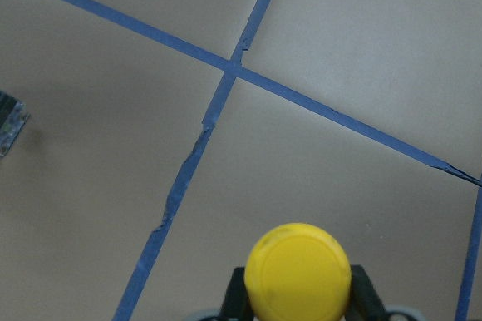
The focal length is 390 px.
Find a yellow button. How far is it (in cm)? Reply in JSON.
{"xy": [297, 269], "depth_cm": 14.2}
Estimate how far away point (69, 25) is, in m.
0.274
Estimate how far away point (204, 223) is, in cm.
27.2
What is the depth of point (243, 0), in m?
0.316
